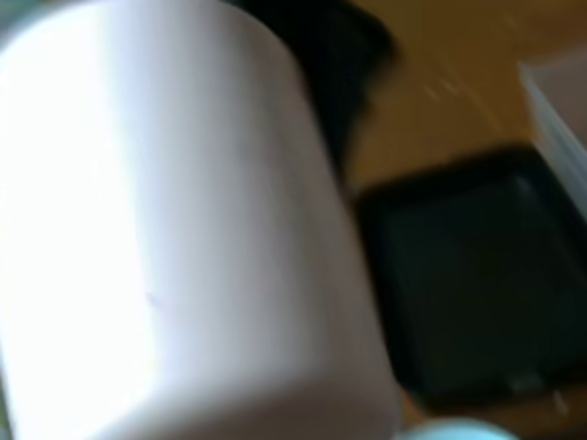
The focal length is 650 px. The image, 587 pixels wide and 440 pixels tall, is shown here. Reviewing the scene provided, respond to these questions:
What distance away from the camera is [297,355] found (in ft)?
0.276

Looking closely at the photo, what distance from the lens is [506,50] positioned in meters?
0.889

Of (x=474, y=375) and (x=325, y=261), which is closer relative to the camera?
(x=325, y=261)

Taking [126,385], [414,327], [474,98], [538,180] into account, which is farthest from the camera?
[474,98]

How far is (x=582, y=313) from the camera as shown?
0.531 metres

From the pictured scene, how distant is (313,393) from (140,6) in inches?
2.89

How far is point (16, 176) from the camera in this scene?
0.101 m

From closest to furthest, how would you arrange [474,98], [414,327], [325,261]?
1. [325,261]
2. [414,327]
3. [474,98]

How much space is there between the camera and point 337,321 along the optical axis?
0.093 meters

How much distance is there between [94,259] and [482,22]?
3.115 feet

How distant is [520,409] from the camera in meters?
0.484

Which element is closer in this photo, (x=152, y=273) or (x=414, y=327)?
(x=152, y=273)

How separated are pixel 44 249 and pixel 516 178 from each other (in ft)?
2.102

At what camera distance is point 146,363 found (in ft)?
0.262

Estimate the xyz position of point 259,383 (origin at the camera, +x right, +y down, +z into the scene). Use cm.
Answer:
(-0.4, 2.1, 8.0)

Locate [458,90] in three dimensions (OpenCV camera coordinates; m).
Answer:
(0.209, -0.163, 0.849)

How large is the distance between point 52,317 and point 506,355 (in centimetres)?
48.8

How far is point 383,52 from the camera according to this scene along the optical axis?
20.8 cm

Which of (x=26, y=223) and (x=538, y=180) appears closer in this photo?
(x=26, y=223)

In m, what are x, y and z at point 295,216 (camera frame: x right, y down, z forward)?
(0.000, 0.000, 0.102)

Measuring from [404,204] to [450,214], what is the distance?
50mm

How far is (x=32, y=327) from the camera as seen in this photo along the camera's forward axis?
8.9 cm
